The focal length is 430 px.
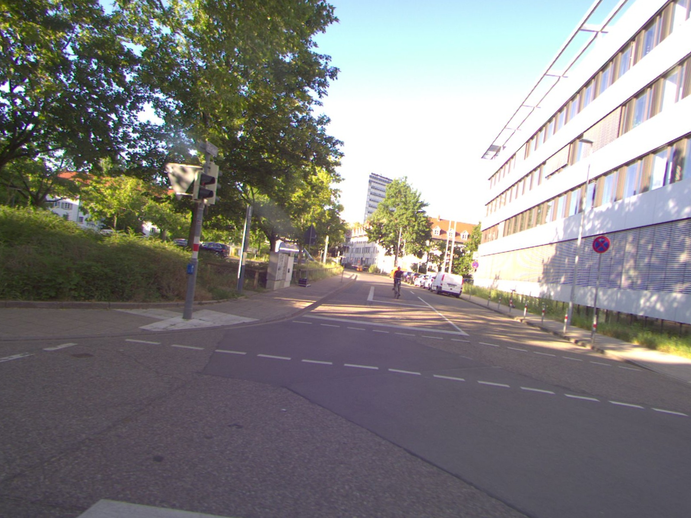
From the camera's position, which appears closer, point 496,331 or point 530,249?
point 496,331

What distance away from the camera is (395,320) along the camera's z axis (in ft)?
43.4

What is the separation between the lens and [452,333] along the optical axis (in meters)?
11.6

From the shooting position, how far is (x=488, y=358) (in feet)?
27.5

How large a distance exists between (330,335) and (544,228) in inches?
1231

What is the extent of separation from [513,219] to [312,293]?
33.8 m

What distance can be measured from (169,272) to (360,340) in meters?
5.06

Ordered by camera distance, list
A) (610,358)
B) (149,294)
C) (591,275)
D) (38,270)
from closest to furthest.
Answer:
(38,270)
(149,294)
(610,358)
(591,275)

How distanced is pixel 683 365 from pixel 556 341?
3.48m

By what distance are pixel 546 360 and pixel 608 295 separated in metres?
16.8

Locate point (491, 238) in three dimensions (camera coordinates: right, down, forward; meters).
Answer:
(19.51, -2.56, 55.80)

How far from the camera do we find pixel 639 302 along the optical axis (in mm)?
19873

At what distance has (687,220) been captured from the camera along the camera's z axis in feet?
57.2

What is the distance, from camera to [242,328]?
906cm

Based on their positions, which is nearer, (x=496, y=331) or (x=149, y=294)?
(x=149, y=294)

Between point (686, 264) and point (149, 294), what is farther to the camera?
point (686, 264)

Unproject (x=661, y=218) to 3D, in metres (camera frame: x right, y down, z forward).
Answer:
(14.73, -1.82, 19.09)

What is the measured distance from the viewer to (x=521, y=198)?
141ft

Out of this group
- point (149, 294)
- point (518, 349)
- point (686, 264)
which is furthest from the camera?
point (686, 264)

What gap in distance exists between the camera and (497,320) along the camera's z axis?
1816cm

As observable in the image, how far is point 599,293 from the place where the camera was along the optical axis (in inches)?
948

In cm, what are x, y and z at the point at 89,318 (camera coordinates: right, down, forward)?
(-448, 102, 772)

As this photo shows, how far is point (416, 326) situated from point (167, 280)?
6759 mm
